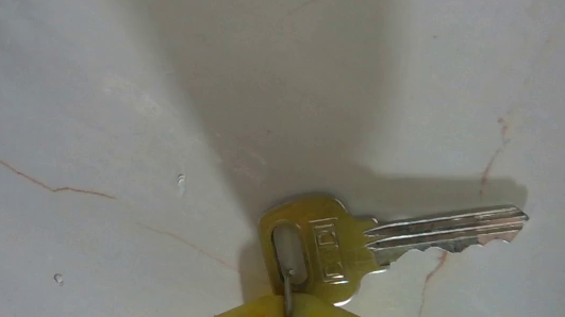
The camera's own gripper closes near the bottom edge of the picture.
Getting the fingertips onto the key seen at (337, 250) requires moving 11 millimetres right, 16 millimetres up and 4 millimetres forward.
